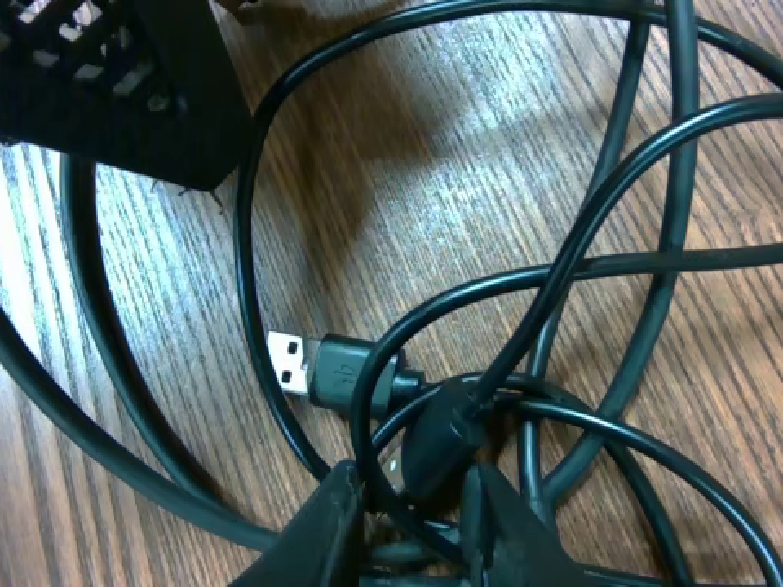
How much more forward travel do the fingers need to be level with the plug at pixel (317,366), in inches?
0.8 inches
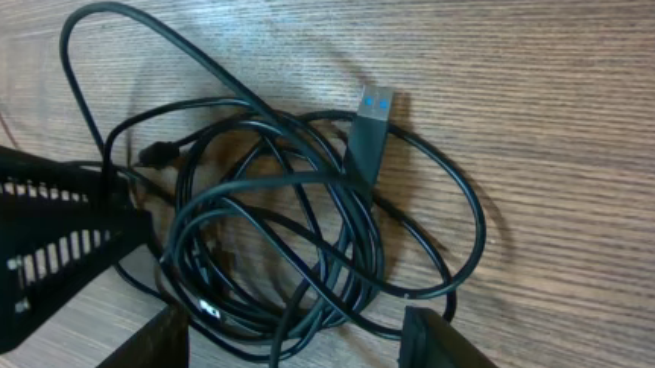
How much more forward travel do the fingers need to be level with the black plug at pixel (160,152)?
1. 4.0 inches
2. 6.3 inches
2.
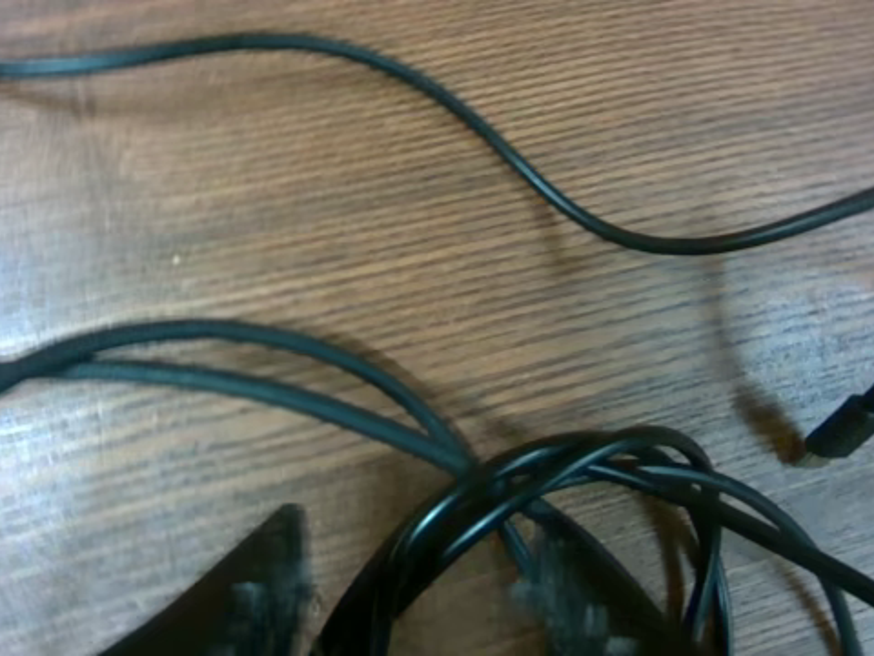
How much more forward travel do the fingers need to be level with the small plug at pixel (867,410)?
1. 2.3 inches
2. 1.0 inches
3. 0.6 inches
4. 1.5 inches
4.
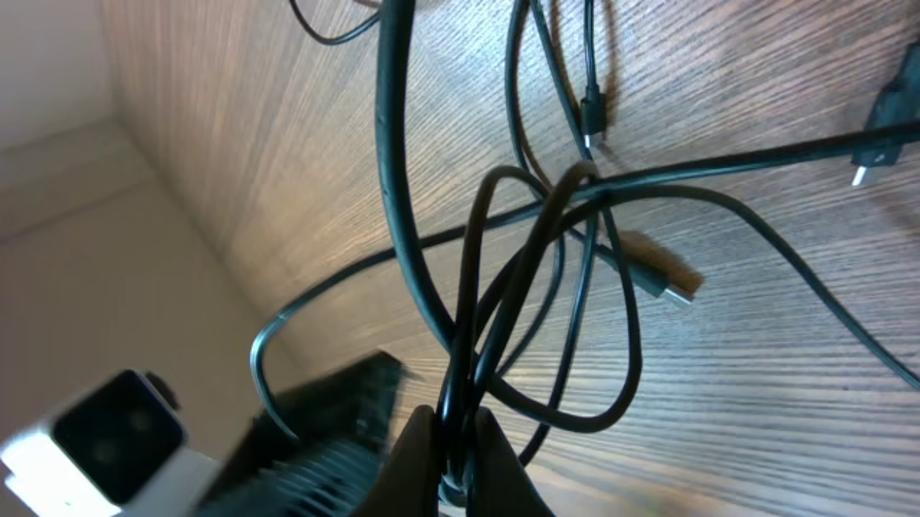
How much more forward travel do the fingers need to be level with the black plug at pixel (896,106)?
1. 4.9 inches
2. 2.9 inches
2.
